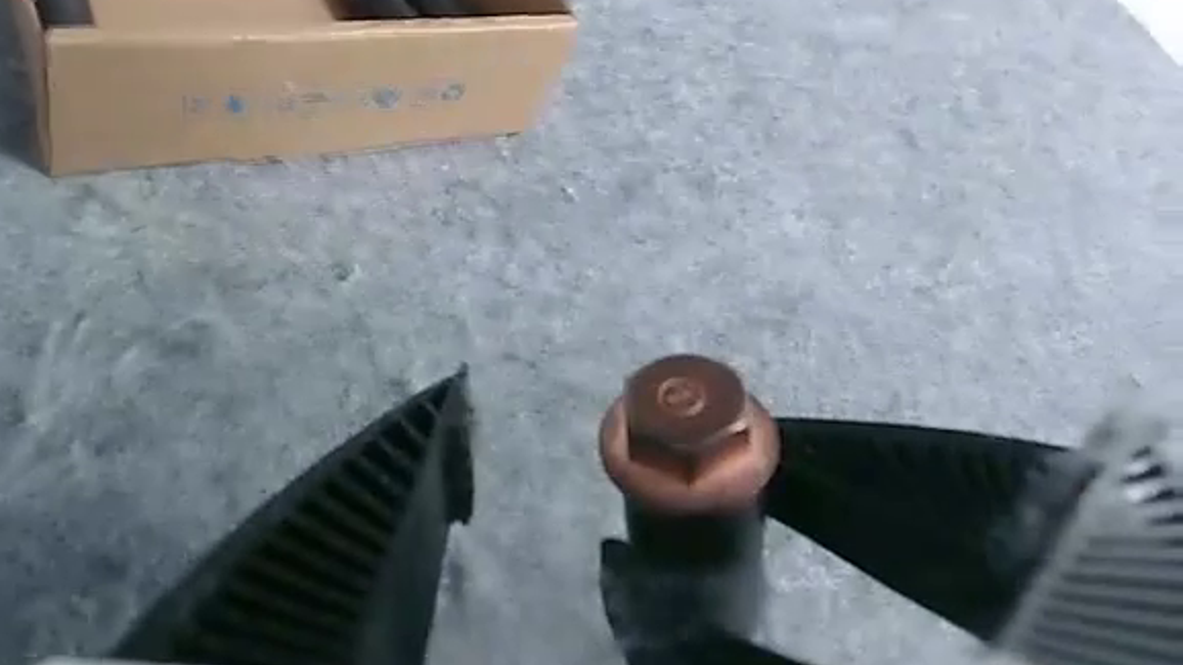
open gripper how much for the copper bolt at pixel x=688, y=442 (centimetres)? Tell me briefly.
1.8cm, roughly.

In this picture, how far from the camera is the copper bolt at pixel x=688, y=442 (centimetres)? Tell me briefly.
Roughly 9.7cm.

